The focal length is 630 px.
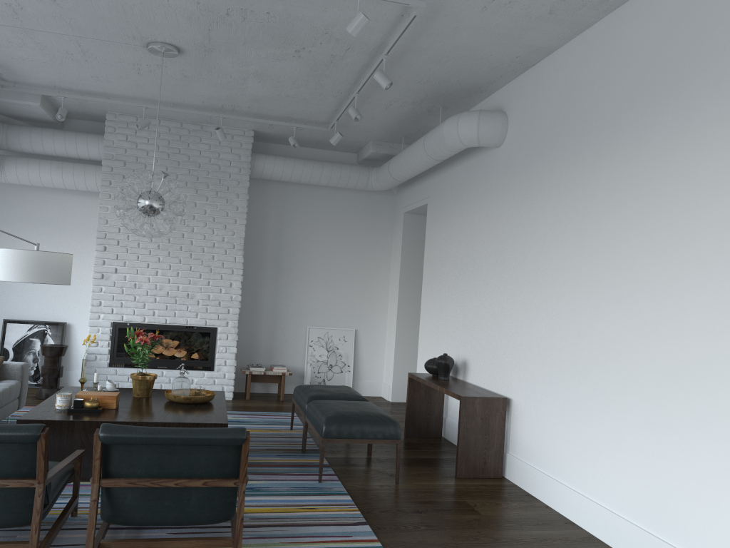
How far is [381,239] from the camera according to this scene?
8.53 m

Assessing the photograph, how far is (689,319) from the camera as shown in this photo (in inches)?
124

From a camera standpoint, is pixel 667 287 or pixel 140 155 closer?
pixel 667 287

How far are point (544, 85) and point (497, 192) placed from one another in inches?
39.7

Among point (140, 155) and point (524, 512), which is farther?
point (140, 155)

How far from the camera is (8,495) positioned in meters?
2.69

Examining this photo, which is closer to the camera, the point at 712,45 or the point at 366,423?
the point at 712,45

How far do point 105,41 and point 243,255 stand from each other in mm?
3023

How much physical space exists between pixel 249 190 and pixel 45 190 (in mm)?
2398

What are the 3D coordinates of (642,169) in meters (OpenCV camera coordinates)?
(1.58, -0.59, 3.60)

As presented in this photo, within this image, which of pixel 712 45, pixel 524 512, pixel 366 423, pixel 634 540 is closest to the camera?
pixel 712 45

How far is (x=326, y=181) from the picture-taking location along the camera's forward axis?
26.0 feet

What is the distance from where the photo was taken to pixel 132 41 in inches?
199

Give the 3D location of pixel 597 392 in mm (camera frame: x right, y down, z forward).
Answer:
(1417, 718, 3849)

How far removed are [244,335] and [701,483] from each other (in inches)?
236

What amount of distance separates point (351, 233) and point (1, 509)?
6.11m

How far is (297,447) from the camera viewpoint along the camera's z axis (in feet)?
17.6

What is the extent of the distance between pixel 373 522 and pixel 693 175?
260 cm

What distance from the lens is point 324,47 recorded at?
490 cm

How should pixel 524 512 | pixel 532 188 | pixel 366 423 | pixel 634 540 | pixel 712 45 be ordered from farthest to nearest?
pixel 532 188
pixel 366 423
pixel 524 512
pixel 634 540
pixel 712 45

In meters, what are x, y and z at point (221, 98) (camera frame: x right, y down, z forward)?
(-1.45, -1.78, 6.40)

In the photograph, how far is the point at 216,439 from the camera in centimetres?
277

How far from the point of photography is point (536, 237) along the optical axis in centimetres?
473
